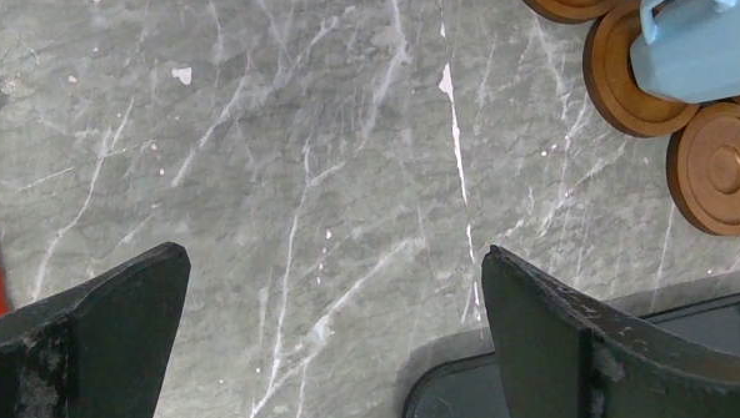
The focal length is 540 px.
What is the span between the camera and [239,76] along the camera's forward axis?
0.340 m

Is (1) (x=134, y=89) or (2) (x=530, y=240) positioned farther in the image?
(2) (x=530, y=240)

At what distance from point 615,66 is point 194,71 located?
0.309 m

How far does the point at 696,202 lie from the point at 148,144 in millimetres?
410

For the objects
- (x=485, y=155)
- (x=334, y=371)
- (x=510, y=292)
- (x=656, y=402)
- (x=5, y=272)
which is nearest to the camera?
(x=656, y=402)

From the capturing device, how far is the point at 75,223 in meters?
0.310

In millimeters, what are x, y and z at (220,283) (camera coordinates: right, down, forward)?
(-93, 46, 334)

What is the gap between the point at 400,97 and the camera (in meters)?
0.371

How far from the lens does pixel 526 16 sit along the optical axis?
0.402 metres

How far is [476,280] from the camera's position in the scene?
38.6 centimetres

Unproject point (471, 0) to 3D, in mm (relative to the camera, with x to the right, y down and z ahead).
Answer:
(74, -152, 389)

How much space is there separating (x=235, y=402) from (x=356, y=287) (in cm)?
10.4

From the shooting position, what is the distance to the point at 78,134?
0.311 metres

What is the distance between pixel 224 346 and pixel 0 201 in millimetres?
154

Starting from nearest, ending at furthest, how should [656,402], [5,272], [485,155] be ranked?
[656,402] < [5,272] < [485,155]

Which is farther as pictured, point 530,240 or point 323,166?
point 530,240

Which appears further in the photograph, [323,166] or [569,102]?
[569,102]

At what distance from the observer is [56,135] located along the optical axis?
0.308 meters

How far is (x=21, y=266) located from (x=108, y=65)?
0.127 metres

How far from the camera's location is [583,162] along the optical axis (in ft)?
1.358

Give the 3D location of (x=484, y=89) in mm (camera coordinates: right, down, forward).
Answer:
(83, -87, 391)

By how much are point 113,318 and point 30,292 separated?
0.820 ft

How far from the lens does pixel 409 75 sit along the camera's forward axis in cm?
37.4
